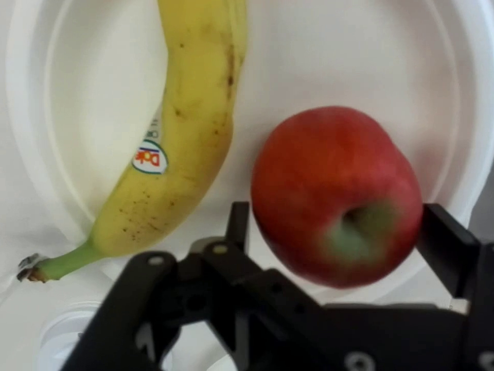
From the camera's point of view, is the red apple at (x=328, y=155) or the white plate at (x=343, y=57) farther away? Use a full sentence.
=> From the camera's viewpoint, the farther of the white plate at (x=343, y=57) and the red apple at (x=328, y=155) is the white plate.
